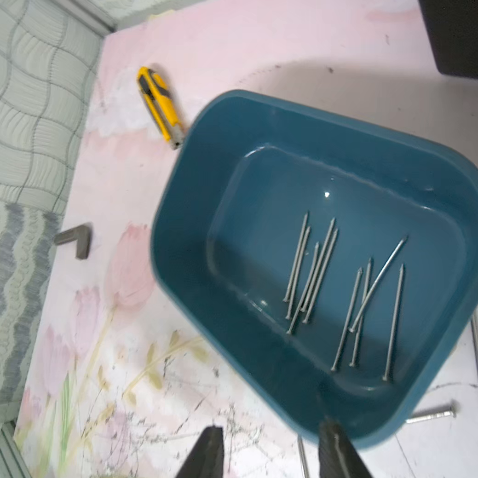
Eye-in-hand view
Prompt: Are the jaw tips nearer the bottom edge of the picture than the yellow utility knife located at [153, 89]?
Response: yes

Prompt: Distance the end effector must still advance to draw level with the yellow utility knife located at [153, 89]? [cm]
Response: 38.2 cm

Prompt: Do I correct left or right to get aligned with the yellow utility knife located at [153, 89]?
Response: left

